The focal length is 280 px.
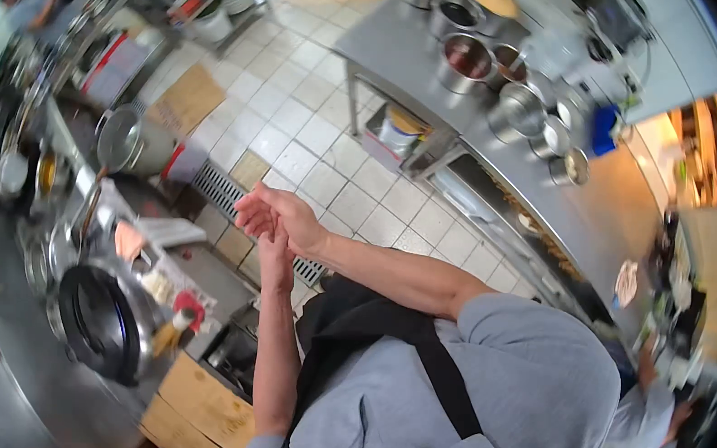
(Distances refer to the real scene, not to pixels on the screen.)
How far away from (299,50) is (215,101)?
622 millimetres

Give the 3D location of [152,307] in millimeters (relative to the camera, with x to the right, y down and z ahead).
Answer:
(-736, 307, 775)

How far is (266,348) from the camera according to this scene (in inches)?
17.04

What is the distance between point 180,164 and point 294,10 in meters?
1.271

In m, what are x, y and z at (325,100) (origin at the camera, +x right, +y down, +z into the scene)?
(-0.181, -0.709, 1.490)

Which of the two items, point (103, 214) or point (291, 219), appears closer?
point (291, 219)

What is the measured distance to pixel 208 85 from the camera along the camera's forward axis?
1.469 metres

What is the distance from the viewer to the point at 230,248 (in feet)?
4.914

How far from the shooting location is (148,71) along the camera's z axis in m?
1.326

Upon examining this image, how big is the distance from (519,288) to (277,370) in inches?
64.50

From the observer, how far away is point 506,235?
48.37 inches

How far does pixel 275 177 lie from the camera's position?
1491 millimetres

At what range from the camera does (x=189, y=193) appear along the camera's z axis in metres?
1.459

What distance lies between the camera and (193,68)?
143.3 cm

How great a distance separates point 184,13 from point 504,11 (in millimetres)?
1482

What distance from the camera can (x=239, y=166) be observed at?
1493 mm

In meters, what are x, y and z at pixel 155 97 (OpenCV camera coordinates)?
(-1.383, -0.889, 1.406)

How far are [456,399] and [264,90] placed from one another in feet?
5.700

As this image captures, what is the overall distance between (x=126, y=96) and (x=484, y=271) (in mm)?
2713

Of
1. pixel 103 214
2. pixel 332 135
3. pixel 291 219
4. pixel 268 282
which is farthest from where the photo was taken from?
pixel 332 135

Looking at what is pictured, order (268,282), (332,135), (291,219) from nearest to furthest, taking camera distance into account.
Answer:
(291,219) < (268,282) < (332,135)

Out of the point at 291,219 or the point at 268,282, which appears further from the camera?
the point at 268,282

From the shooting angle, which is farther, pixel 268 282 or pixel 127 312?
pixel 127 312
